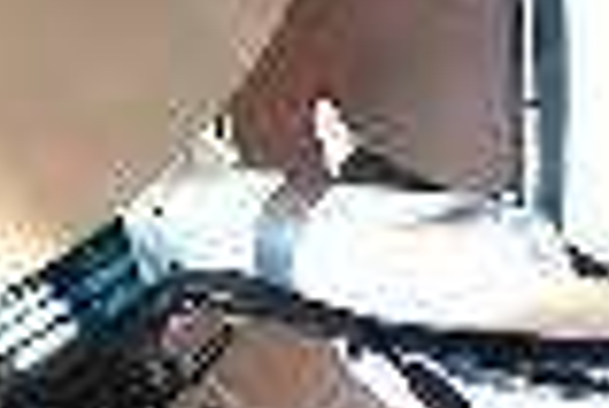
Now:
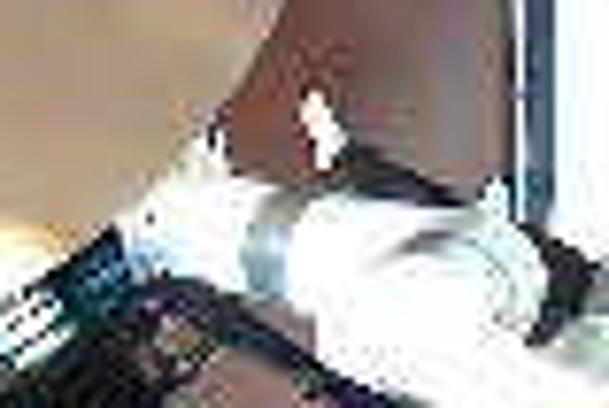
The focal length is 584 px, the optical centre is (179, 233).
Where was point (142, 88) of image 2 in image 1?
[148, 79]
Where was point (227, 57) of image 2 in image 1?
[235, 47]
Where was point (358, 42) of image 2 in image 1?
[361, 51]
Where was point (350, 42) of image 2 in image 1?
[353, 51]
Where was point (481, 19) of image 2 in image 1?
[486, 28]
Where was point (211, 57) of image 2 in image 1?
[219, 48]
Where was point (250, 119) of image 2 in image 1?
[256, 120]
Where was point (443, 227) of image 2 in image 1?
[463, 206]
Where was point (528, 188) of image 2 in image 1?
[535, 194]
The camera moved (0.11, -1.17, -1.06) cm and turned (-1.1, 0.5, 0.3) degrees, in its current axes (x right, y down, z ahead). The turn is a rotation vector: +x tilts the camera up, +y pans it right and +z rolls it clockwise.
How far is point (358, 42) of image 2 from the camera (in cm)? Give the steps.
Match in image 1: (361, 51)
Lens distortion: too large to triangulate
Depth by eye: about 182.4 cm
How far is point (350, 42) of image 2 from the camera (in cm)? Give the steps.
Match in image 1: (353, 51)
Lens distortion: too large to triangulate
Depth by eye: about 179.9 cm
